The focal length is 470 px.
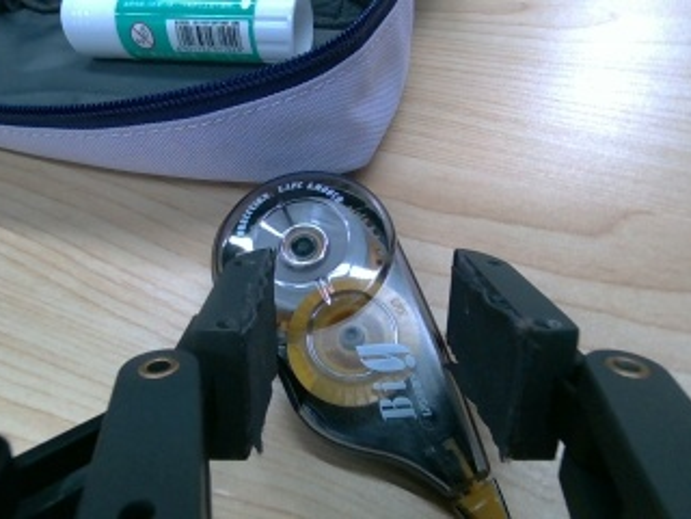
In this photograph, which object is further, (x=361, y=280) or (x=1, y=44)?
(x=1, y=44)

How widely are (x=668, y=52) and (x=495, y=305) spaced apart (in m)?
0.151

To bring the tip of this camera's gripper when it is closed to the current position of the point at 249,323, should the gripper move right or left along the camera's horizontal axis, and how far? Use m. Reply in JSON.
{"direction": "left", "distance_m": 0.019}

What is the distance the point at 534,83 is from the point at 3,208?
19.4 cm

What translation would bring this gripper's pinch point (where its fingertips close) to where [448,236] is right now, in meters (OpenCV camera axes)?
(0.025, -0.015, 0.023)

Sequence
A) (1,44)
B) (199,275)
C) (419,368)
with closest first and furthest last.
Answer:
1. (419,368)
2. (199,275)
3. (1,44)

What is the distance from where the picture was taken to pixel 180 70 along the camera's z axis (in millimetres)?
180

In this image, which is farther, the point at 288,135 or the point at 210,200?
the point at 210,200

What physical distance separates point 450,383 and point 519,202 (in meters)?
0.071

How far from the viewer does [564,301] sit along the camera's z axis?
0.122 metres

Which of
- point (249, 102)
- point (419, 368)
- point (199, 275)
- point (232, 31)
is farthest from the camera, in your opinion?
point (232, 31)

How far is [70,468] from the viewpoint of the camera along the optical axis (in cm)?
6.0

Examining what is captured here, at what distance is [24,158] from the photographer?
0.572 feet

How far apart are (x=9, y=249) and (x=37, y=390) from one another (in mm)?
56

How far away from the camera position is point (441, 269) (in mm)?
130

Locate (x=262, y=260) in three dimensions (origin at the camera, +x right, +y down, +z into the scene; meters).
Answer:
(-0.016, 0.000, 0.091)

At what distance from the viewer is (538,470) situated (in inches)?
3.94

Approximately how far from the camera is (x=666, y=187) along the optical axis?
138 mm

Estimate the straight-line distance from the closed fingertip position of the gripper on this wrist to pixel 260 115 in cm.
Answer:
5.2

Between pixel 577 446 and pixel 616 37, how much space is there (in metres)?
0.167

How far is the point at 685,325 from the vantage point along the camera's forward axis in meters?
0.116

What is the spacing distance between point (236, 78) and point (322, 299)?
2.30 inches

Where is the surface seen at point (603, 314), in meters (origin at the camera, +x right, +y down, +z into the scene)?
(0.064, 0.014, 0.119)

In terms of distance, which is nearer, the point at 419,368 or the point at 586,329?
the point at 419,368

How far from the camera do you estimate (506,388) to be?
74 millimetres

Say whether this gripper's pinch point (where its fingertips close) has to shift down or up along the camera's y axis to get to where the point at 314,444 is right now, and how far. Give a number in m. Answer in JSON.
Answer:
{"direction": "down", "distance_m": 0.034}

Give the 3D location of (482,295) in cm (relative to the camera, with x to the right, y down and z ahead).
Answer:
(2.4, 0.6, 8.2)
